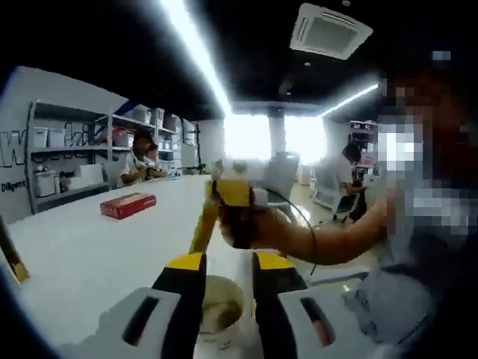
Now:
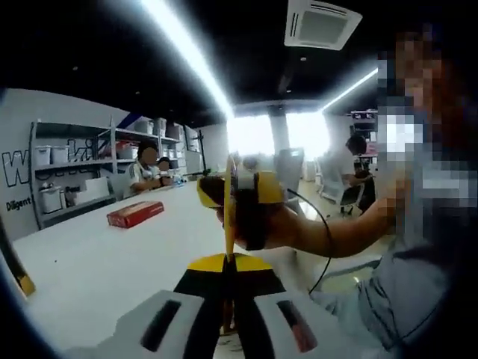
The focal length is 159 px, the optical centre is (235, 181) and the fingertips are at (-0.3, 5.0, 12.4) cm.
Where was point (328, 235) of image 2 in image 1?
[314, 242]
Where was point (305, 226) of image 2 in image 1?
[292, 231]
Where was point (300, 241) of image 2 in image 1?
[286, 246]
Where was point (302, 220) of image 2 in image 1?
[290, 225]
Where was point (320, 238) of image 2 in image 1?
[306, 244]
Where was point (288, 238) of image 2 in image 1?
[275, 241]
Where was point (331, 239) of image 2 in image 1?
[316, 247]
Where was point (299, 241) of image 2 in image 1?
[285, 245]
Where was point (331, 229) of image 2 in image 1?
[317, 236]
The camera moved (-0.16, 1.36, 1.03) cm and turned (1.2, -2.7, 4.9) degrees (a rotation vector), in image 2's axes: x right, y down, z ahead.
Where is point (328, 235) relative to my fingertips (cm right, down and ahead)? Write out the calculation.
In image 1: (314, 242)
Lens distortion: too large to triangulate
Depth ≈ 24.9 cm
Right of the camera ≈ 17.7 cm
Down from the camera ≈ 10.1 cm
Offset = (right, down, depth) - fingertips = (17.7, 10.1, 24.9) - (-0.3, 5.0, 12.4) = (18.0, 5.1, 12.5) cm
Is that point where the fingertips would close? no
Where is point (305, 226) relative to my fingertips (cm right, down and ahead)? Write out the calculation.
In image 1: (292, 231)
Lens distortion: small
Without the rotation = (292, 231) rotated by (-1.2, 2.7, -4.9) degrees = (305, 230)
Parallax in y = 230 - 226 = 4 px, too small to triangulate
Depth ≈ 25.7 cm
Right of the camera ≈ 12.7 cm
Down from the camera ≈ 8.0 cm
Offset = (right, down, depth) - fingertips = (12.7, 8.0, 25.7) - (-0.3, 5.0, 12.4) = (13.0, 3.0, 13.3) cm
Is that point where the fingertips would close? no
